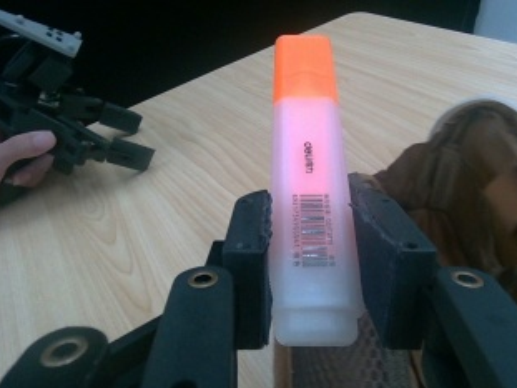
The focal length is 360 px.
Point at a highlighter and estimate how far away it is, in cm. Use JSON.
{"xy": [313, 257], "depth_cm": 8.6}
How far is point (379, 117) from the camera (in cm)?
36.4
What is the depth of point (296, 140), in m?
0.100
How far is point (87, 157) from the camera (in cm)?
30.4
